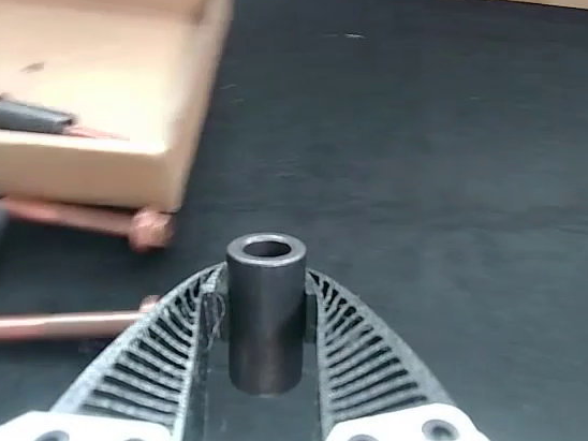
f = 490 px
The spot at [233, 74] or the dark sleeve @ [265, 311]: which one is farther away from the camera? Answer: spot at [233, 74]
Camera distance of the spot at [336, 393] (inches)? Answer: 3.5
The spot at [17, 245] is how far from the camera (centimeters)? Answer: 22.5
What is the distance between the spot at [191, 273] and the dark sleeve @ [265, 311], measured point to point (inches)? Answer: 4.4
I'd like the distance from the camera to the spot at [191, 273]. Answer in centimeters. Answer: 22.2
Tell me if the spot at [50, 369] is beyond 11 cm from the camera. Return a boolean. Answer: true
